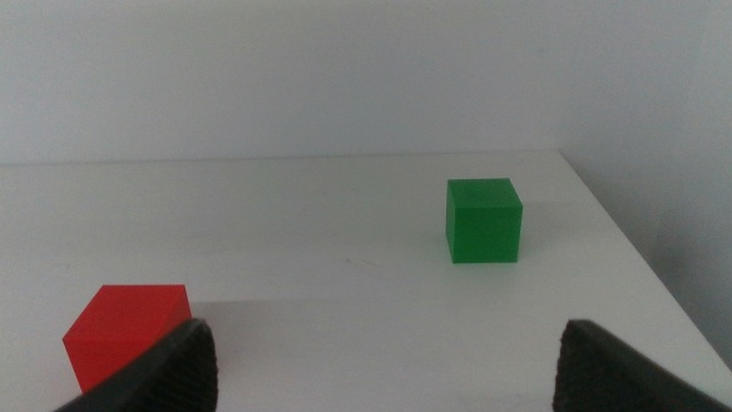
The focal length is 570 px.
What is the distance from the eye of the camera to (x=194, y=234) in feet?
1.641

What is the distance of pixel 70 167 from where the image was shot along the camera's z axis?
0.634m

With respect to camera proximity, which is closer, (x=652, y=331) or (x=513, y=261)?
(x=652, y=331)

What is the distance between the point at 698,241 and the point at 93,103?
0.670 m

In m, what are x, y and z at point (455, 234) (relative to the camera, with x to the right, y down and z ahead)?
(0.069, 0.022, 0.440)

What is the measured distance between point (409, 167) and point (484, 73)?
0.128 metres

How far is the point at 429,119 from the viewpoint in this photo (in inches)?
24.95

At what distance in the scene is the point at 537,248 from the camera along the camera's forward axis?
47.3cm

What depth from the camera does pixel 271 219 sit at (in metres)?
0.525

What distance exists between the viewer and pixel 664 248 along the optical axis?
676 millimetres

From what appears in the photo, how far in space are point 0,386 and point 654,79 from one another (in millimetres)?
647

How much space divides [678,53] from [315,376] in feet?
1.690

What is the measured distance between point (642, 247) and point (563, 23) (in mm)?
306

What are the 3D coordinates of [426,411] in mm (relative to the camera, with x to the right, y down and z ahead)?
(34, 116, 322)

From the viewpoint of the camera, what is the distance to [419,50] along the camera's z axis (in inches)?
23.55

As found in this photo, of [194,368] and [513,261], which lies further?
[513,261]

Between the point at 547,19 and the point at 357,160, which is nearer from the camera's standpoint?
the point at 547,19

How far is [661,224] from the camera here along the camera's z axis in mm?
686

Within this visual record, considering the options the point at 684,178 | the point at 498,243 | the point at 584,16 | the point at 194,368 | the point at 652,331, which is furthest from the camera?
the point at 684,178

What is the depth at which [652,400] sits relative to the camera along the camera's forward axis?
3.36 inches

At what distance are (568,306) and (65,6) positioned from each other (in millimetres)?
552

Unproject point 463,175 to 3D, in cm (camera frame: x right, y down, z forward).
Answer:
(10.3, -3.2, 60.3)

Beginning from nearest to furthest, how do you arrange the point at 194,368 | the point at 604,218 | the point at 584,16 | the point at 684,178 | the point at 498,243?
the point at 194,368 → the point at 498,243 → the point at 604,218 → the point at 584,16 → the point at 684,178
